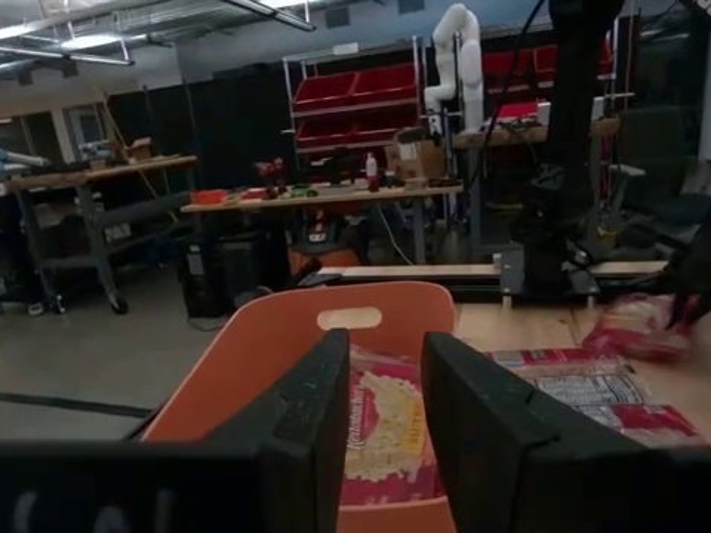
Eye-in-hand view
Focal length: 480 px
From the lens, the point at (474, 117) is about 227 centimeters away.
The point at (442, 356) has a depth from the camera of 9 centimeters.
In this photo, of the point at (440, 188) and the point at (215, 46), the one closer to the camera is the point at (440, 188).
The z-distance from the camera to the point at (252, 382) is 40 centimeters.
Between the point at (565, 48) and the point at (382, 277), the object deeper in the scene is the point at (382, 277).
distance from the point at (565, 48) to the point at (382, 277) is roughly 41 centimeters
